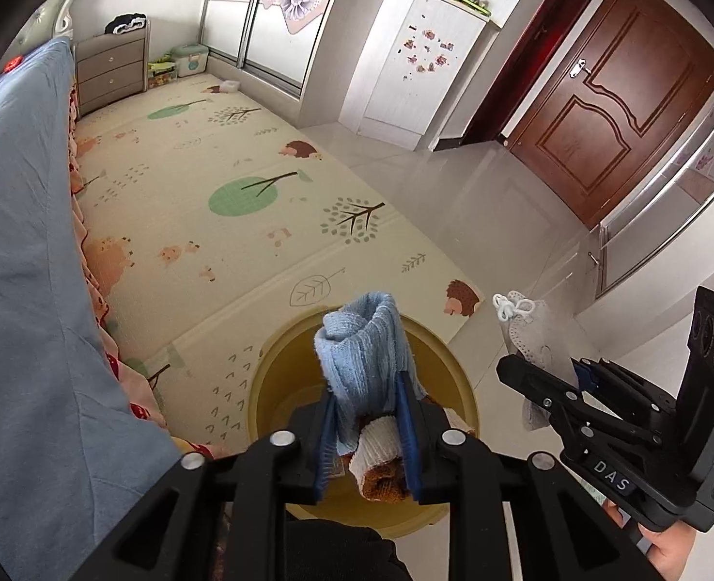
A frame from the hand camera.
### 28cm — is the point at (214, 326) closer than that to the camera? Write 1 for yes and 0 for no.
0

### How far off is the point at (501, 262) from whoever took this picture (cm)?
approx. 100.7cm

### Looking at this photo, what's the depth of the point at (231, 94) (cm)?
approx. 114.0cm

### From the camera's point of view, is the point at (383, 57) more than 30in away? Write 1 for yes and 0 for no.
1

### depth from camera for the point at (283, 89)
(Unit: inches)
approx. 40.6in

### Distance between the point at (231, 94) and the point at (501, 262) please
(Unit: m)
approx. 1.445m

